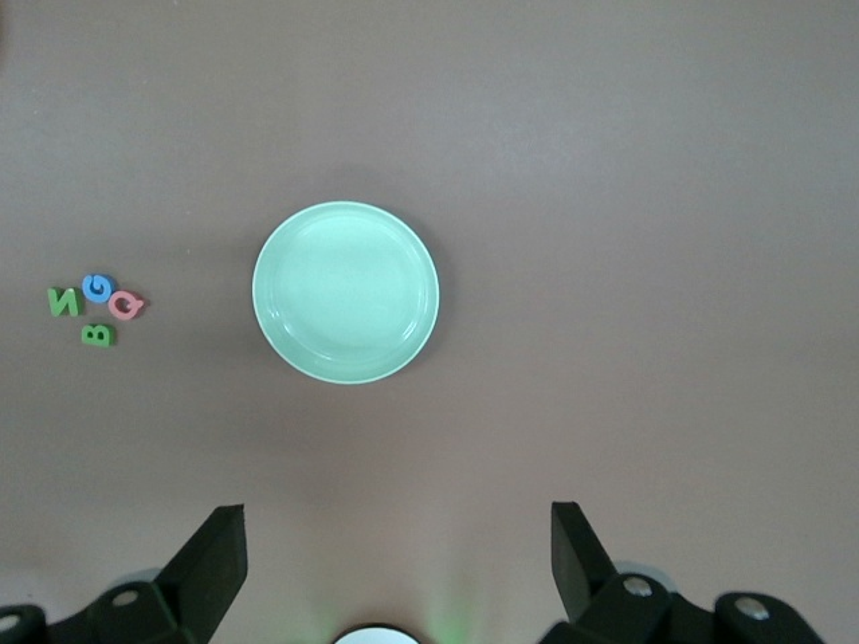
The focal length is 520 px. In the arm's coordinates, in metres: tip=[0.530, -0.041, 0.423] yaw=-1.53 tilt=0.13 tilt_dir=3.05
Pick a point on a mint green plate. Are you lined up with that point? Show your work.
Mint green plate: at (344, 274)
Where the gripper would land: (425, 285)
Offset right in the picture ≈ -0.089 m
Offset up in the picture ≈ 0.014 m
Picture right, in the arm's axes = (cos(yaw), sin(yaw)) = (cos(-1.53), sin(-1.53)) = (0.041, -0.999)
Picture up, in the arm's axes = (-sin(yaw), cos(yaw)) = (0.999, 0.041)
Move = offset right × picture right + offset up × picture up = -0.089 × (0.041, -0.999) + 0.014 × (0.999, 0.041) = (0.010, 0.089) m
New position = tip + move = (0.530, -0.041) + (0.010, 0.089) = (0.540, 0.048) m
Distance to move = √(0.010² + 0.089²) = 0.090 m
Lined up (within 0.02 m)? 0.090 ≥ 0.02, so no
